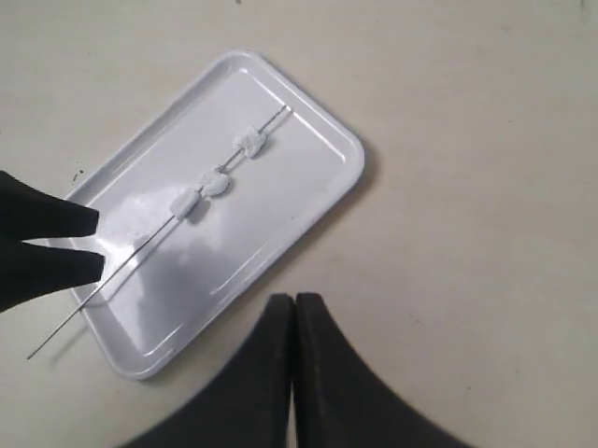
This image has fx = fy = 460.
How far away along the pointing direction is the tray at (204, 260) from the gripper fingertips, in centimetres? 23.0 centimetres
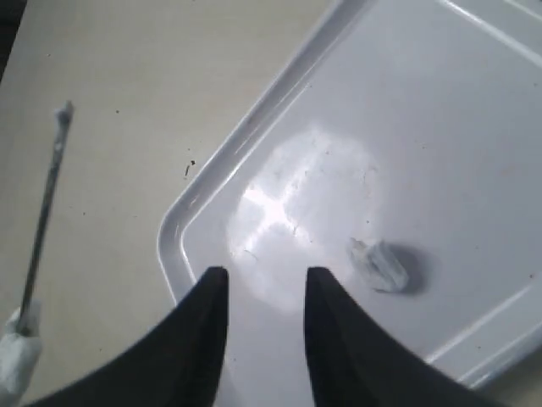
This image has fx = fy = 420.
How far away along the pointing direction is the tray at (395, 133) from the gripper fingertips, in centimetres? 10.2 centimetres
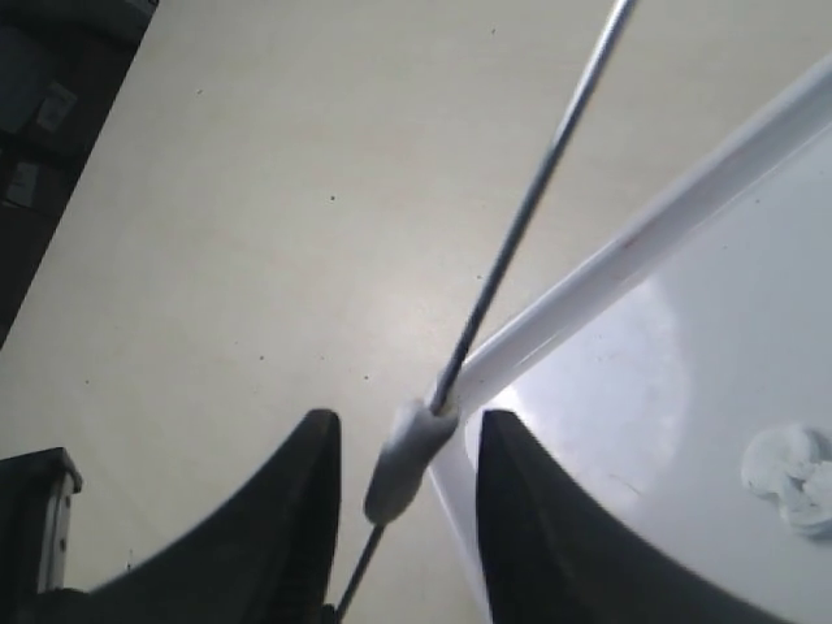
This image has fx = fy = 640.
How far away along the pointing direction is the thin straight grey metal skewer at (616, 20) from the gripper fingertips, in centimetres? 20.3 centimetres
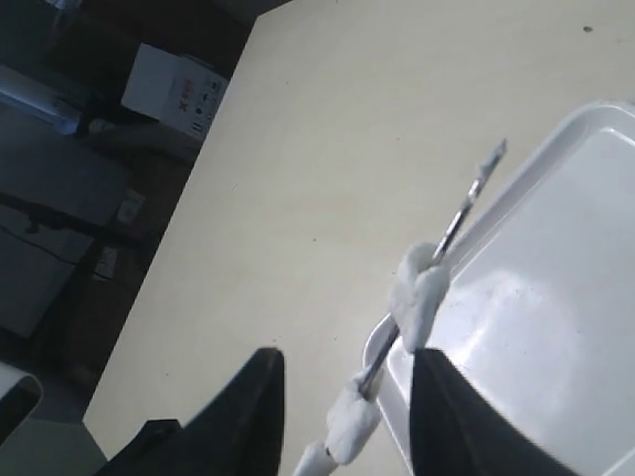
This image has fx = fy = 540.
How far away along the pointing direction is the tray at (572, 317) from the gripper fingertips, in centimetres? 18.0 centimetres
